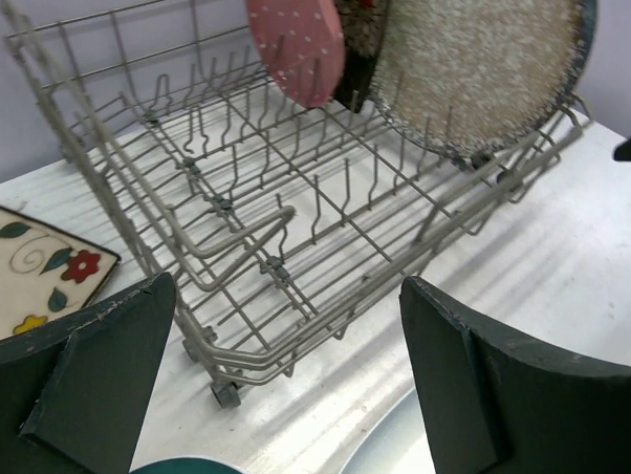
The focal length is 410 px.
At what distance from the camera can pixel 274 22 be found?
0.562 meters

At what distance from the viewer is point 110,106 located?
555 millimetres

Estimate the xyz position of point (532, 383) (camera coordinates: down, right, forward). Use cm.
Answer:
(2.3, 3.4, 6.5)

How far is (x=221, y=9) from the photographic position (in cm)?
58.0

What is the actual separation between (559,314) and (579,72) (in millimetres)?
265

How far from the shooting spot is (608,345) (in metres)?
0.465

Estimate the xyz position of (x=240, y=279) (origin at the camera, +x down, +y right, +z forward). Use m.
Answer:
(0.047, -0.083, 0.452)

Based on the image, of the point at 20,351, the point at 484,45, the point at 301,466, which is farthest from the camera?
the point at 484,45

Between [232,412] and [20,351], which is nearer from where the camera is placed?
[20,351]

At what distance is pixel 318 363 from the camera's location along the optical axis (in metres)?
0.421

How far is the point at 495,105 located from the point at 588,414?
1.725 feet

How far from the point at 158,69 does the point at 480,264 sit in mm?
510

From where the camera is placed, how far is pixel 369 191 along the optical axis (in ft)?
1.813

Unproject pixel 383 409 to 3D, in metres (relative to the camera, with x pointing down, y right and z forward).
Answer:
(0.167, 0.065, 0.400)

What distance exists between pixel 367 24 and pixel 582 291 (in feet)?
1.383

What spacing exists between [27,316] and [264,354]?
0.297 metres

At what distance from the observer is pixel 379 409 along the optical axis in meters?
0.399

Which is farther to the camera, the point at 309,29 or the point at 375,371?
the point at 309,29

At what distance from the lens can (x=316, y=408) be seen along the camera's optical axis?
1.292ft

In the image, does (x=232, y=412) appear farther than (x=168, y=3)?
No

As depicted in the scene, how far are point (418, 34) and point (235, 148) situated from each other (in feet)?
0.915

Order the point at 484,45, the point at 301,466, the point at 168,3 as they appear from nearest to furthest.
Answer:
the point at 301,466
the point at 484,45
the point at 168,3

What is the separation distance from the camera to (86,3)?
462mm
